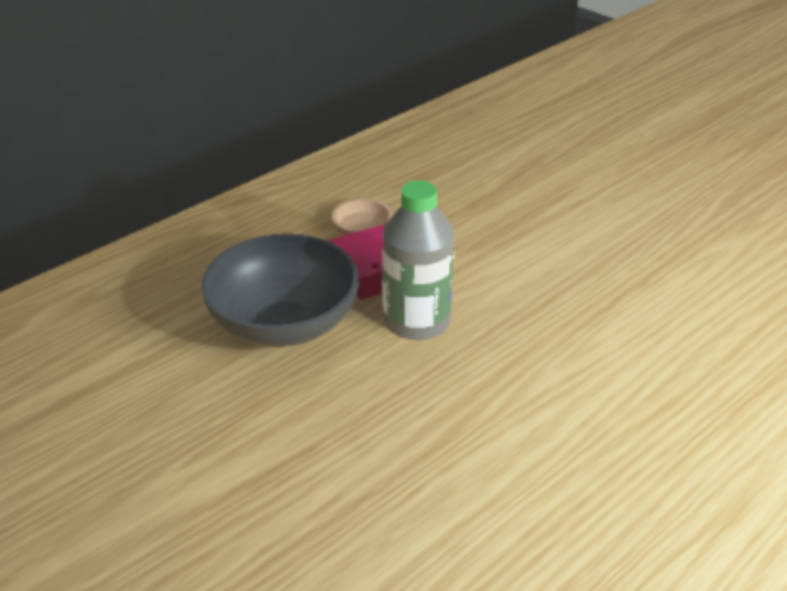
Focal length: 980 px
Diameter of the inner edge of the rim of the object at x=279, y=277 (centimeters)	13
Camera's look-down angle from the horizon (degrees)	38
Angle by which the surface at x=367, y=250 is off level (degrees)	0
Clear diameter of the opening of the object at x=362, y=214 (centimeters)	6
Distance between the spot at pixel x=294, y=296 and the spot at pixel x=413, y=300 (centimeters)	13
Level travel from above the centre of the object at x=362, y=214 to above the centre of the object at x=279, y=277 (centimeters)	17
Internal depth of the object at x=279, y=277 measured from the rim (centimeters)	5
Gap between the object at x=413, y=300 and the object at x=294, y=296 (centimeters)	2
